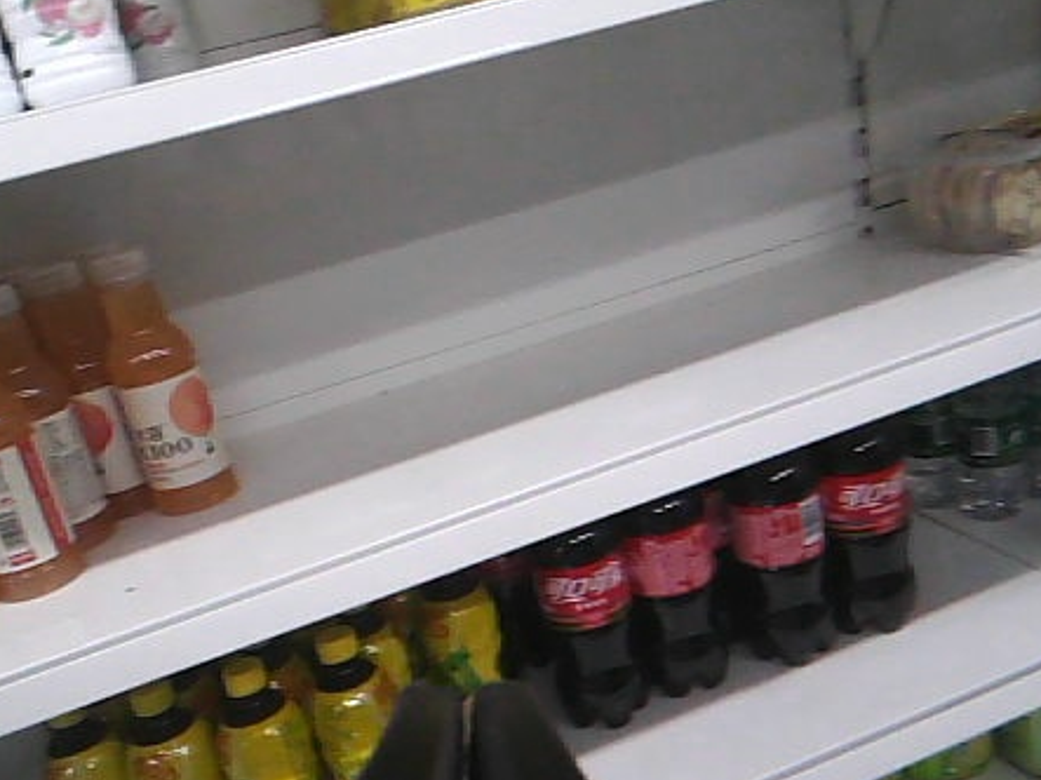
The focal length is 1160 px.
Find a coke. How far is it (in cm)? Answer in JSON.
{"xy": [581, 565], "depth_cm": 94.5}
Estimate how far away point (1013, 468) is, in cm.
117.4
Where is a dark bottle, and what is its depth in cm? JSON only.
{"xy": [774, 494], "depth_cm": 97.2}
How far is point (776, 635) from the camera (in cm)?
101.6
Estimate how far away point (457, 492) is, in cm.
79.3
